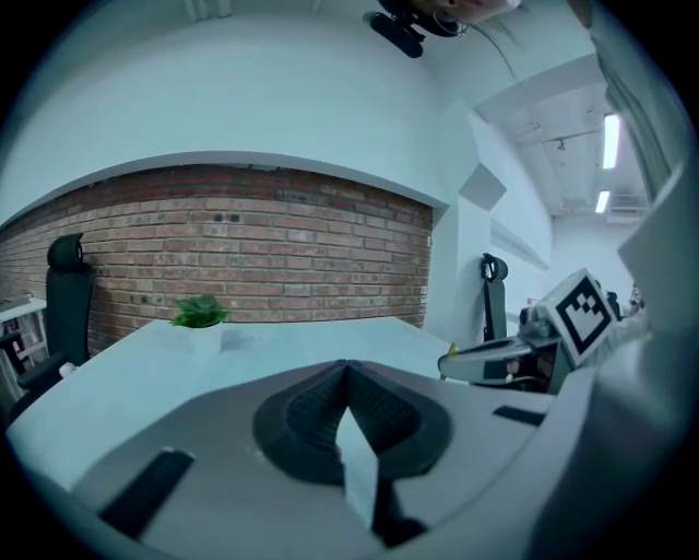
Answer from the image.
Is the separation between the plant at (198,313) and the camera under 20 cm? no
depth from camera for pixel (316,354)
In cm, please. 46.2 cm
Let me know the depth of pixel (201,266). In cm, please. 53.6 cm
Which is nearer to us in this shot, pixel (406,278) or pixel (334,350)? pixel (334,350)
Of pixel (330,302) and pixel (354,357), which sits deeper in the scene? pixel (330,302)
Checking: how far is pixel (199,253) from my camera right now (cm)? 52.7 cm
